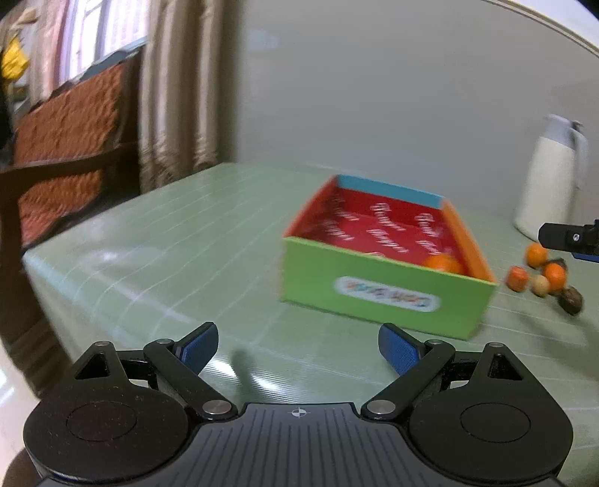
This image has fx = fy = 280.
Operator: For this image, determine the depth of the spot at (330, 359). Give it in cm.
Robot: 17.4 cm
Operator: How far is the red-lined cardboard box near (381, 295) from where the picture was taken? Give it in cm.
Robot: 19.8 cm
Operator: Camera-wise, the spot at (507, 327) or the spot at (188, 64), which is closer?
Robot: The spot at (507, 327)
Operator: Please tell me whether the spot at (405, 71) or the orange near (442, 263) is farther from the camera.
Robot: The spot at (405, 71)
Operator: quick check: the spot at (434, 84) or the small red-orange fruit near (518, 278) closer to cam?
Robot: The small red-orange fruit near (518, 278)
